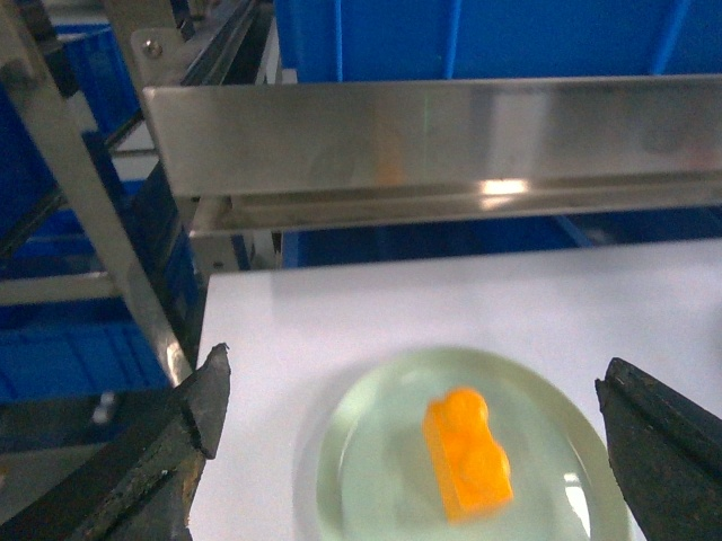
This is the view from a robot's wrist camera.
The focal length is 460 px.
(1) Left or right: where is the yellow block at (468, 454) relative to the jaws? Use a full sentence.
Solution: Relative to my fingers, the yellow block at (468, 454) is on my right.
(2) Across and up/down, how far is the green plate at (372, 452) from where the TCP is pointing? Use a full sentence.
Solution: For the TCP to aim directly at the green plate at (372, 452), the required in-plane correction is 8 mm left and 171 mm down.
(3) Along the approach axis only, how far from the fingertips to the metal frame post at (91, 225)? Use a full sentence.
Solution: In the gripper's forward direction, the gap from the tips to the metal frame post at (91, 225) measures 332 mm.
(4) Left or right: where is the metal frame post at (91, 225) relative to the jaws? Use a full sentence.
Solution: The metal frame post at (91, 225) lies to the gripper's left.
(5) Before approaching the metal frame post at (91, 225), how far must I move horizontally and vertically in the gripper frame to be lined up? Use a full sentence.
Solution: The in-plane displacement from the gripper axis to the metal frame post at (91, 225) amounts to 281 mm left and 106 mm down.
